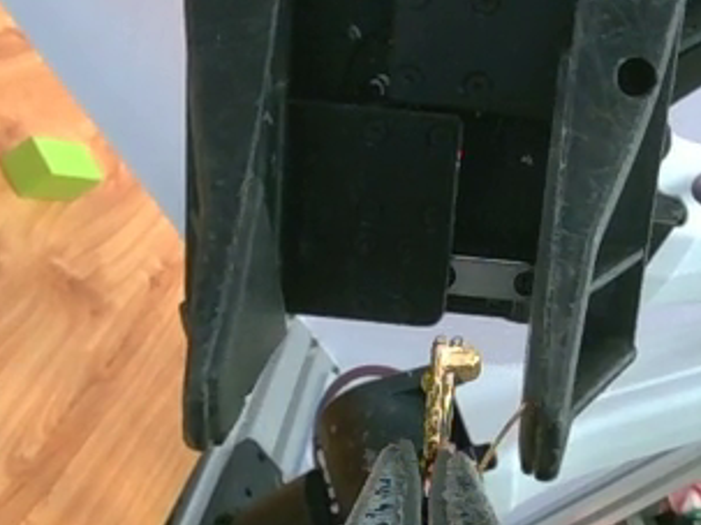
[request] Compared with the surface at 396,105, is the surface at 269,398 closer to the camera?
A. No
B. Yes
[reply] A
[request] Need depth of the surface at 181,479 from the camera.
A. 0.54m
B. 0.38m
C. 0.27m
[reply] A
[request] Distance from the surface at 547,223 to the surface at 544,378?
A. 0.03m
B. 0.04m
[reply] A
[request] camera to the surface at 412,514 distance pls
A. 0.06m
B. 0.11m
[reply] B
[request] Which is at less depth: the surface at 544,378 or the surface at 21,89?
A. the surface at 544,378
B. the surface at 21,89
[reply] A
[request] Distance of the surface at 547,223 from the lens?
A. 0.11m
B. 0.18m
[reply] B
